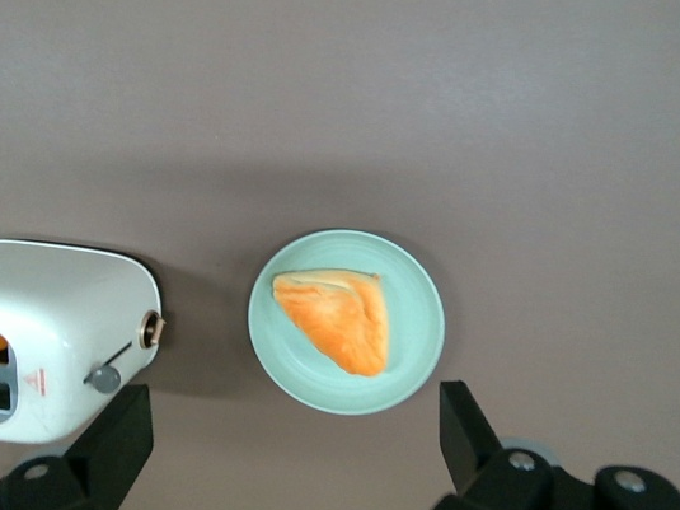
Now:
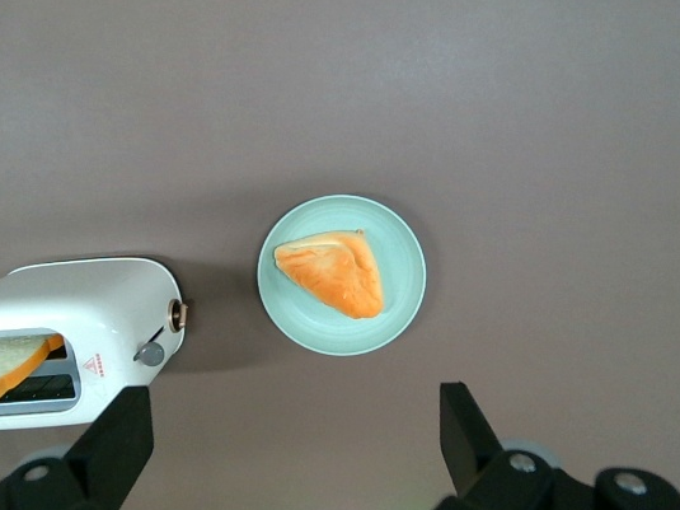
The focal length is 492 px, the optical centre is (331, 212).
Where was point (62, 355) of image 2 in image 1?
[4, 360]
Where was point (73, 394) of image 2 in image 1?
[8, 407]
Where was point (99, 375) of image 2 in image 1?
[40, 393]
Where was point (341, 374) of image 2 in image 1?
[323, 429]
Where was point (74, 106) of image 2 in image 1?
[83, 72]
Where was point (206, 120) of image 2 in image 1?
[226, 116]
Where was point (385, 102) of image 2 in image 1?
[434, 134]
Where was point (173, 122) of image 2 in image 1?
[188, 111]
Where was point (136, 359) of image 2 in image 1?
[87, 382]
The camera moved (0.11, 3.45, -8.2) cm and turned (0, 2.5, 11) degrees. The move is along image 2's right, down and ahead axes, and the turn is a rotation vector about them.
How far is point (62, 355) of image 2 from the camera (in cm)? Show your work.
In image 1: (4, 360)
Lens distortion: small
With the camera's turn undone = (4, 360) rotated by (0, -2.5, -11) degrees = (8, 428)
Disparity in y = 428 - 355 = 73 px
Pixels from centre = 428 - 212 = 216 px
Depth = (focal length * move down - pixels from centre * move ahead) / disparity = (492 * 3.45 - 216 * (-8.2)) / 73 = (1697.4 - (-1771.2)) / 73 = 3468.6 / 73 = 47.5 cm
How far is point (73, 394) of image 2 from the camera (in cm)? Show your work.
In image 1: (8, 407)
Lens distortion: small
With the camera's turn undone = (8, 407) rotated by (0, -2.5, -11) degrees = (22, 474)
Disparity in y = 474 - 394 = 80 px
Pixels from centre = 474 - 212 = 262 px
Depth = (focal length * move down - pixels from centre * move ahead) / disparity = (492 * 3.45 - 262 * (-8.2)) / 80 = (1697.4 - (-2148.4)) / 80 = 3845.8 / 80 = 48.1 cm
